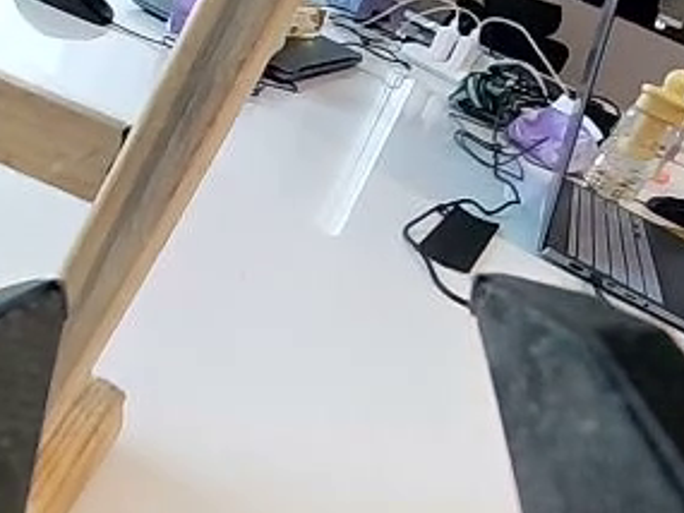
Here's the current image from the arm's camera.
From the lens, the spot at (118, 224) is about 16.9cm away.
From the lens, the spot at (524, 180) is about 80.7cm away.
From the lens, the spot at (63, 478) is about 22.3cm away.
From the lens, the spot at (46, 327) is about 9.3cm away.
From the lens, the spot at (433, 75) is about 100.9cm away.
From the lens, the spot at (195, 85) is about 15.6cm away.
